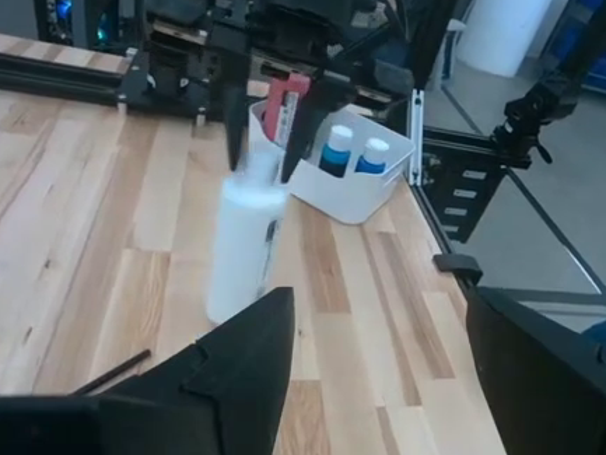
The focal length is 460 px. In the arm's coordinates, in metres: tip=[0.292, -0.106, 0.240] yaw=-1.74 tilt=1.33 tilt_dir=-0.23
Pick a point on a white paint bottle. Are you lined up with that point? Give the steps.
White paint bottle: at (242, 240)
Where the gripper would land, going straight down: below the picture
Error right in the picture: about -0.058 m
Error up in the picture: about 0.195 m
Picture right, in the arm's axes = (cos(yaw), sin(yaw)) = (cos(-1.74), sin(-1.74)) = (-0.168, -0.986)
Picture up, in the arm's axes = (-sin(yaw), cos(yaw)) = (0.986, -0.168)
Move = error right * picture right + error up * picture up = -0.058 * (-0.168, -0.986) + 0.195 * (0.986, -0.168) = (0.202, 0.024) m
Target = tip + move = (0.292, -0.106) + (0.202, 0.024) = (0.494, -0.082) m
Length of the move = sqrt(0.202^2 + 0.024^2) = 0.203 m
Lined up (within 0.02 m)? 0.203 >= 0.02, so no
